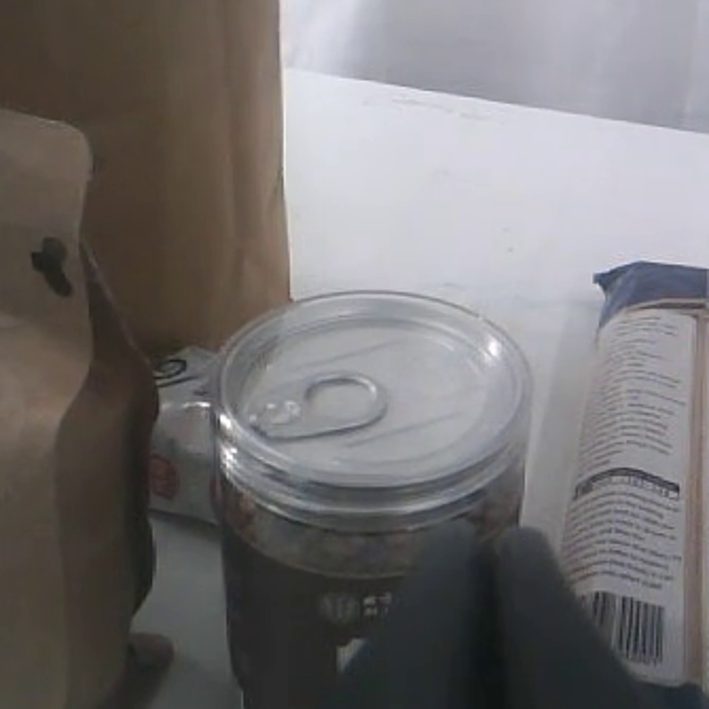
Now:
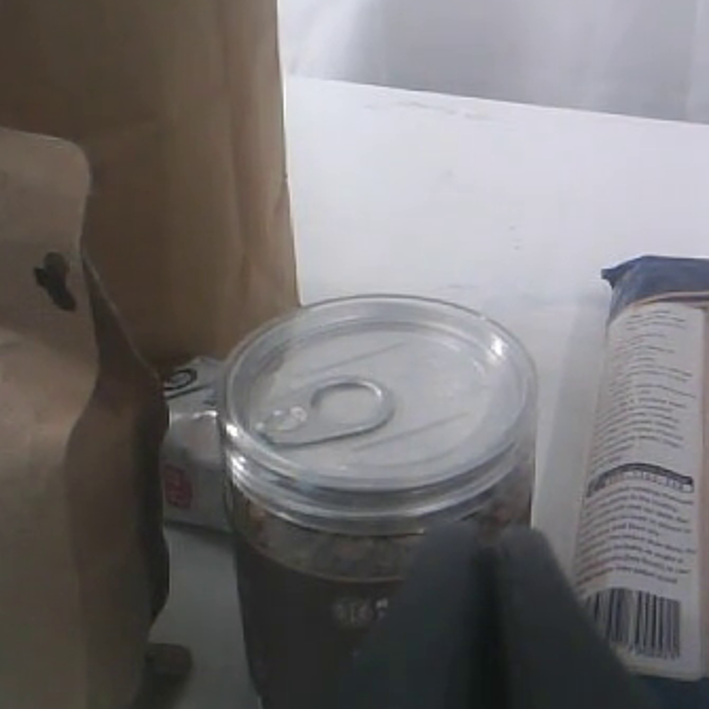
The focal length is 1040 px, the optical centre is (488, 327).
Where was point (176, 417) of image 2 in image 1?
[166, 407]
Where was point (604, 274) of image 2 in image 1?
[596, 278]
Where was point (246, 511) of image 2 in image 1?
[236, 503]
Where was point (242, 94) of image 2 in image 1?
[242, 84]
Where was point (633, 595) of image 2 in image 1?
[617, 600]
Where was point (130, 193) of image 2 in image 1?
[126, 180]
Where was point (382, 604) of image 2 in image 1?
[369, 600]
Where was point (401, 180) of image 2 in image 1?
[396, 177]
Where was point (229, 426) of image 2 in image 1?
[223, 417]
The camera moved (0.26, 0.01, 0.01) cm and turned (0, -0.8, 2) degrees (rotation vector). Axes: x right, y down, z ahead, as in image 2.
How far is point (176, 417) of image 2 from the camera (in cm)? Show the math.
In image 1: (166, 407)
Lens distortion: small
With the camera's turn undone = (166, 407) rotated by (0, 0.8, -2) degrees = (185, 418)
Disparity in x = 185 - 176 = 9 px, too small to triangulate
Estimated depth: about 35.9 cm
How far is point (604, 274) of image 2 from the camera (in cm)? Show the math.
In image 1: (596, 278)
Lens distortion: small
With the camera's turn undone = (596, 278) rotated by (0, 0.8, -2) degrees = (609, 274)
Disparity in x = 609 - 604 = 5 px, too small to triangulate
Estimated depth: about 53.3 cm
